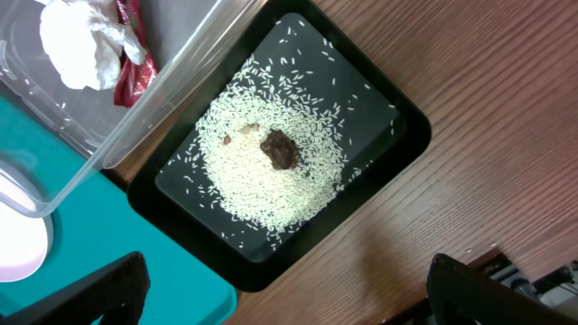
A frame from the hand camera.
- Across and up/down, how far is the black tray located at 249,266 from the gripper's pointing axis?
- left by 4.7 cm and down by 20.0 cm
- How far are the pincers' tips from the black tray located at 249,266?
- 29.0 cm
